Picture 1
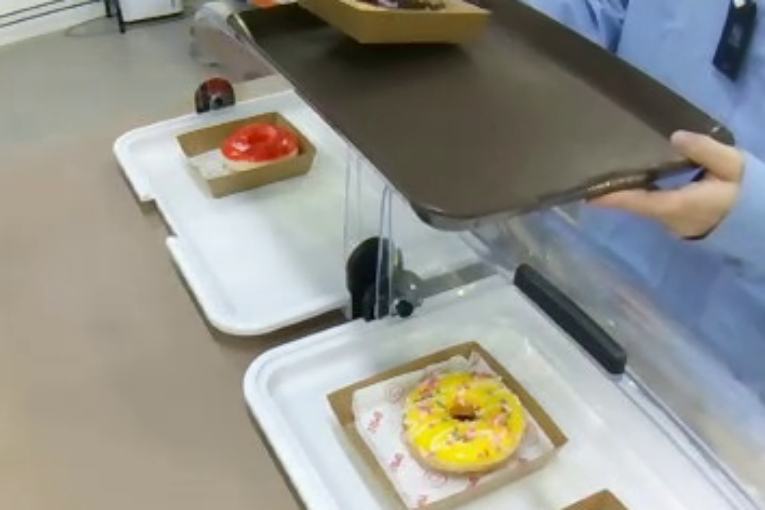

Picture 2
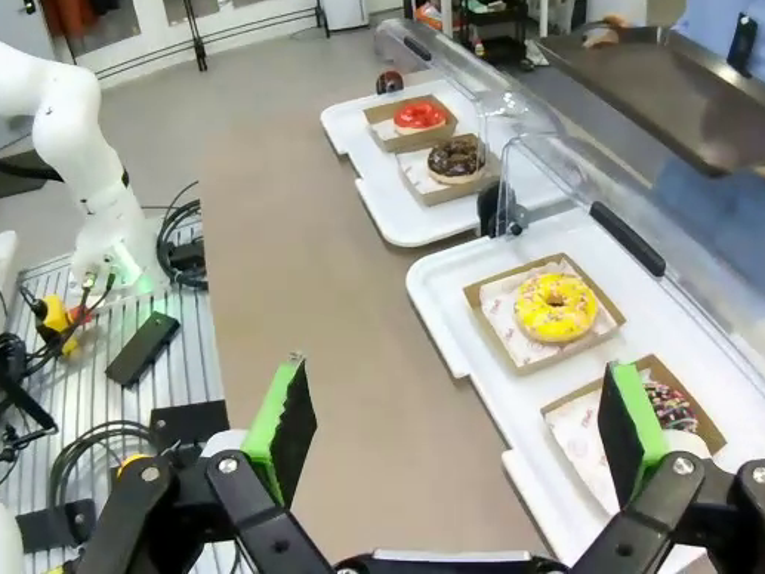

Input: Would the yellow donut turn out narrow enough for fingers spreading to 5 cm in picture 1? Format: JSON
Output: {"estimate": false}
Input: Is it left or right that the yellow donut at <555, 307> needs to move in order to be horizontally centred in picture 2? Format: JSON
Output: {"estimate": "left"}
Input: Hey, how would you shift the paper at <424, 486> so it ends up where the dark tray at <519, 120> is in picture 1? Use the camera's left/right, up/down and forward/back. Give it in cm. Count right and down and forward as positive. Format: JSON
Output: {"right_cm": 6.6, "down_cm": -27.0, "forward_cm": -3.6}
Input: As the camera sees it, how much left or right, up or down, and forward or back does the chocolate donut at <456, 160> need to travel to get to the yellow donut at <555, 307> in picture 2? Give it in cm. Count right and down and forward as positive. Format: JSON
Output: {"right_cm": 10.2, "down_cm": 19.6, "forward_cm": -23.5}
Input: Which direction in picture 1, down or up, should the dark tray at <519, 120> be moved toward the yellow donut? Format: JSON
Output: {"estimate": "down"}
